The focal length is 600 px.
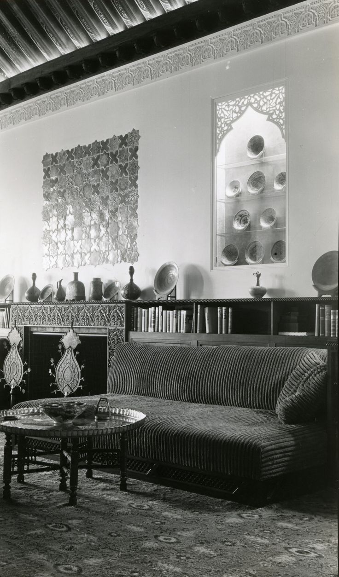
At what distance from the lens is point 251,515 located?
334 centimetres

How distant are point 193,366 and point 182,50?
3.42 meters

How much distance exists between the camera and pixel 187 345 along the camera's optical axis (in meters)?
5.67

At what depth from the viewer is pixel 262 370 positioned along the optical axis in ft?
14.9

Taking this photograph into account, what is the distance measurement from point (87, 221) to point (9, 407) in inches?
99.7

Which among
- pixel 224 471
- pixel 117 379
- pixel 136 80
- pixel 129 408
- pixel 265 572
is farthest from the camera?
pixel 136 80

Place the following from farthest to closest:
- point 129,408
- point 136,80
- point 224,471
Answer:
point 136,80
point 129,408
point 224,471

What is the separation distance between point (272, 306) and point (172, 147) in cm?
223

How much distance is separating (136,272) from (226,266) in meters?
1.21

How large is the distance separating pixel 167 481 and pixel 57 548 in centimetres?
123

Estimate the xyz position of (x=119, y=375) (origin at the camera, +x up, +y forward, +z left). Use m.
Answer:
(-0.81, 5.55, 0.47)

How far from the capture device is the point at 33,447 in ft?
15.4

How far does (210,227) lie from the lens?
593 cm

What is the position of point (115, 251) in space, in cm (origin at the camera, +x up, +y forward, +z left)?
(42, 684, 61)

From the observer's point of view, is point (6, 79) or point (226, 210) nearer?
point (226, 210)

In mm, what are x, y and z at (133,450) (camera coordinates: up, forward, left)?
(-1121, 4129, 247)

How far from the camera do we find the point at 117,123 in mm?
6910

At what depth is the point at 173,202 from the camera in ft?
20.6

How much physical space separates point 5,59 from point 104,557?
6825mm

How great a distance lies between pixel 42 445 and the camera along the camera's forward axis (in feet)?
15.8

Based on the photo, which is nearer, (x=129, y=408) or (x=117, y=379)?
(x=129, y=408)

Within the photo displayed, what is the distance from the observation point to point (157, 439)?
13.0ft

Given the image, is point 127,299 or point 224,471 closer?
point 224,471
